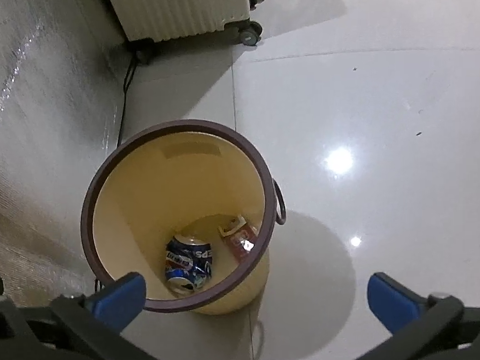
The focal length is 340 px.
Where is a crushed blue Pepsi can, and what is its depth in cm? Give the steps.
Pixel: (186, 254)
Edges: (165, 263), (211, 266)
Apparent size = √((211 − 165)² + (266 − 263)²) = 46 px
Physical size ≈ 8.4 cm
Distance from the camera = focal length × physical size / apparent size = 340 × 8.4 / 46 = 62.1 cm
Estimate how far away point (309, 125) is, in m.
0.743
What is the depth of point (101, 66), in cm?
69.0
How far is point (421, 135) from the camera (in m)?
0.703
